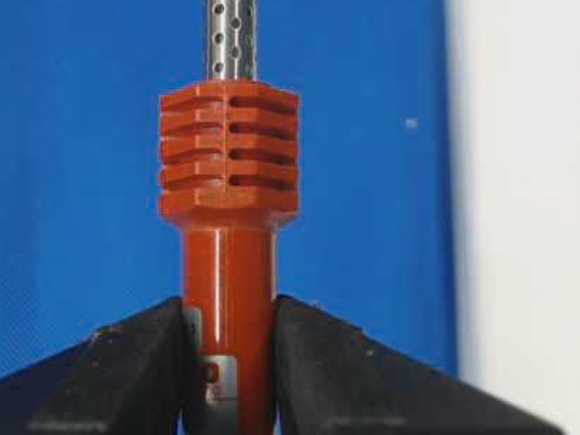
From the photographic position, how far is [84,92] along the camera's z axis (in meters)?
0.270

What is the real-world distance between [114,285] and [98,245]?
12 mm

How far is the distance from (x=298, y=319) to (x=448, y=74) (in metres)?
0.190

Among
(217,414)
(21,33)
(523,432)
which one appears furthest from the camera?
(21,33)

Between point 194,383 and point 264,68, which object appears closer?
point 194,383

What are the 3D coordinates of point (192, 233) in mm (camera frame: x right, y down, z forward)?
(-16, 3, 154)

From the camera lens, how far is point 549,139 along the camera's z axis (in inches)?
12.20

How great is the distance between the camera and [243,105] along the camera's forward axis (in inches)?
6.10

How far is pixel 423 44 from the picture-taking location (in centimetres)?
30.5

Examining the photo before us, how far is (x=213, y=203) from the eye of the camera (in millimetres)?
149

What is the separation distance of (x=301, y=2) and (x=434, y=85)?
51 millimetres

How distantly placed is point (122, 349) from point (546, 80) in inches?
9.21

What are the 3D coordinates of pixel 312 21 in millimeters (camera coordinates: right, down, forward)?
(7, -62, 298)

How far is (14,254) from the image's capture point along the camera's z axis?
0.257 m

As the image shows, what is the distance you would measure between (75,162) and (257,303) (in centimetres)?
13.1

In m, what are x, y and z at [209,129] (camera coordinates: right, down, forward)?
(-0.013, -0.015, 0.154)

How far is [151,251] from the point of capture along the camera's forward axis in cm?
26.8

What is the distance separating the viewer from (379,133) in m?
0.298

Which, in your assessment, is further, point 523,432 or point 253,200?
point 253,200

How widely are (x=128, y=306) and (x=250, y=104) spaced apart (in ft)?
0.404

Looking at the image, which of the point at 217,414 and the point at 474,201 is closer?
the point at 217,414

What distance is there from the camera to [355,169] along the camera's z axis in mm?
295

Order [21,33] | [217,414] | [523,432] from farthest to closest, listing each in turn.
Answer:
[21,33]
[217,414]
[523,432]
